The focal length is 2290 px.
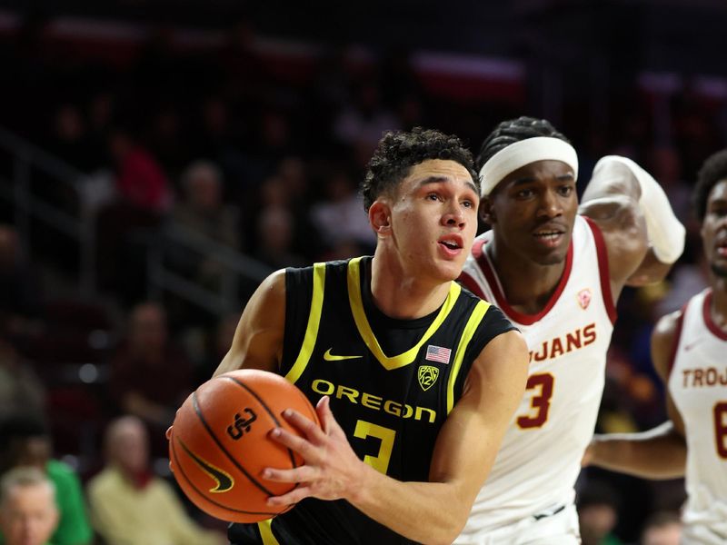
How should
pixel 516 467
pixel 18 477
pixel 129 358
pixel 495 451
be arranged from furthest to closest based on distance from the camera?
pixel 129 358 > pixel 18 477 > pixel 516 467 > pixel 495 451

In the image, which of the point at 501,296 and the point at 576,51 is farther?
the point at 576,51

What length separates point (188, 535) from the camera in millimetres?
14035

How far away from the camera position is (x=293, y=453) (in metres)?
5.35

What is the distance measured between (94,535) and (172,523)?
742mm

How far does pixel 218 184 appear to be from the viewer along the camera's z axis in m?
19.1

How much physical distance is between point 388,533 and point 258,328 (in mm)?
682

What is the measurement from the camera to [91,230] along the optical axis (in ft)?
59.0

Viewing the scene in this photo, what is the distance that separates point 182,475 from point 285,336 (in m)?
0.78

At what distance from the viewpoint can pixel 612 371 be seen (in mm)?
17967

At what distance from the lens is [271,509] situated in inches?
217

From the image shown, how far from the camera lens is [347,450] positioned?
5.28m

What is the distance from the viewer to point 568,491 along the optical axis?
26.2 feet

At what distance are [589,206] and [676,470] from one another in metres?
1.31

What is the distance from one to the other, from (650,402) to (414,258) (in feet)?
36.8

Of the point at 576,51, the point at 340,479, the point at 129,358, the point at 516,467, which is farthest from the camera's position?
the point at 576,51

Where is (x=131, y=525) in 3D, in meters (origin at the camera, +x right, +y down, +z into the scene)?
(-1.38, 1.50, 13.61)

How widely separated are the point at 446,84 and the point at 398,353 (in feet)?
74.1

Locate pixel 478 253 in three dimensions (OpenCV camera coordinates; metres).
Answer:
(0.41, -0.07, 8.09)

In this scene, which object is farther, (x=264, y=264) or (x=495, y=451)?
(x=264, y=264)

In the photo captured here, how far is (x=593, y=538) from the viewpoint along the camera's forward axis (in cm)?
1398

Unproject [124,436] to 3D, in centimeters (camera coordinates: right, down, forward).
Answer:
(-141, 97, 1355)

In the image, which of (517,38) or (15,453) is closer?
(15,453)
